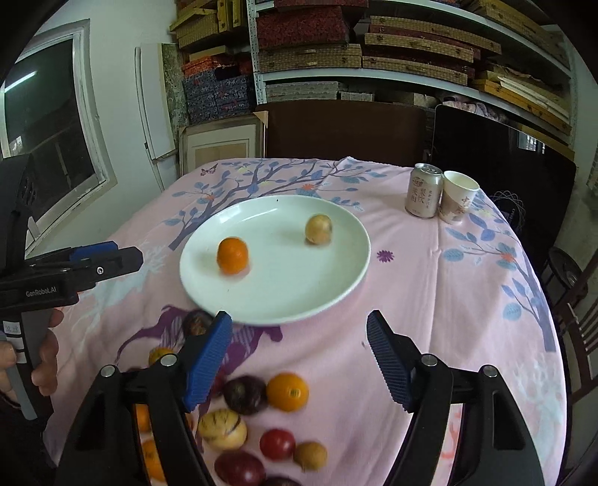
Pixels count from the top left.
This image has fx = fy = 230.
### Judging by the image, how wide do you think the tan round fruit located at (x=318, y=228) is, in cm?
around 3.9 cm

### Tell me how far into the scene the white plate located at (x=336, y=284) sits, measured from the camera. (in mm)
around 267 mm

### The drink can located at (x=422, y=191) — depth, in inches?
around 13.9 in

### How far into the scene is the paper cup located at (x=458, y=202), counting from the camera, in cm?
around 32.7 cm

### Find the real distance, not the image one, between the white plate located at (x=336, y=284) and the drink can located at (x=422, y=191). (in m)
around 0.242 m

